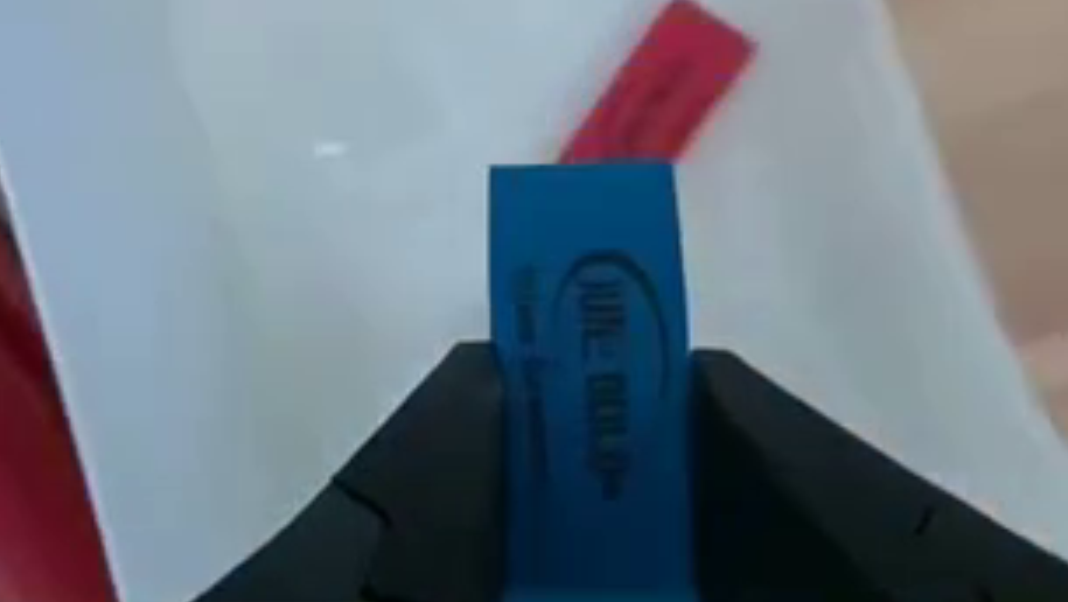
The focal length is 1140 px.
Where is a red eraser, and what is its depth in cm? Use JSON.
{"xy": [688, 61], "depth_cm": 22.9}
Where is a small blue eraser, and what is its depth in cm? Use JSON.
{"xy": [586, 257], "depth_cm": 10.5}
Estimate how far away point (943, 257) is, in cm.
23.0
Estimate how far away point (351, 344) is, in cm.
23.8
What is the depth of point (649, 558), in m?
0.09
